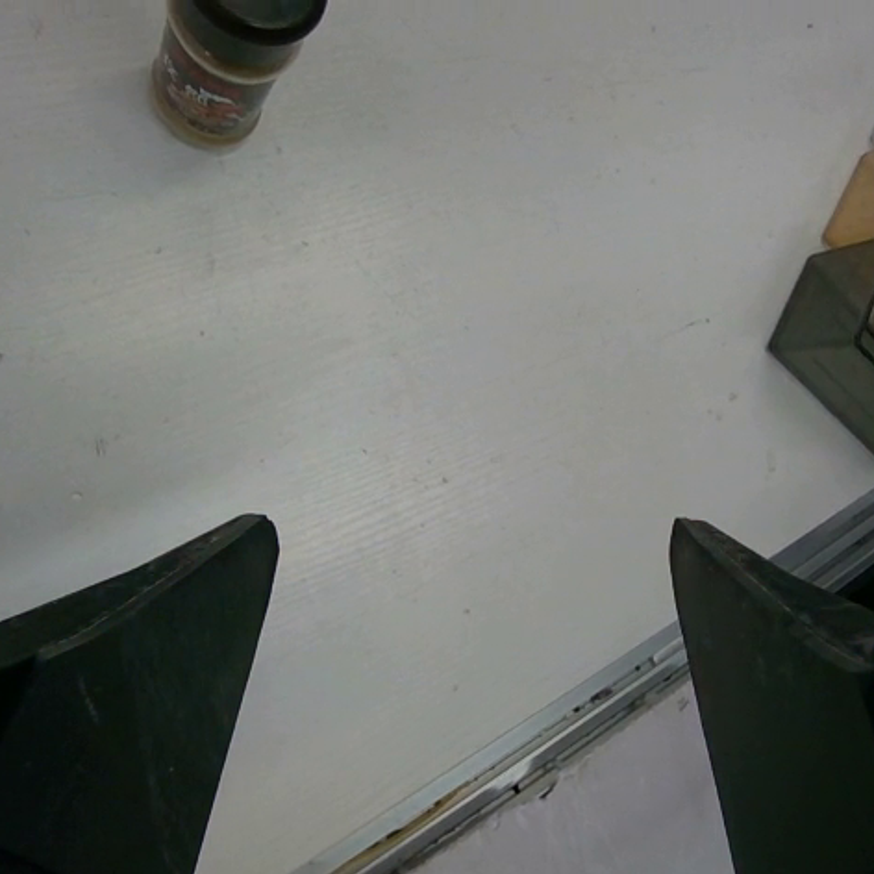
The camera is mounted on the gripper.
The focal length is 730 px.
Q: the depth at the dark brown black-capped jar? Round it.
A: 0.21 m
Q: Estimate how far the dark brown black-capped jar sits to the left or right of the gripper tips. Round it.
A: 0.07 m left
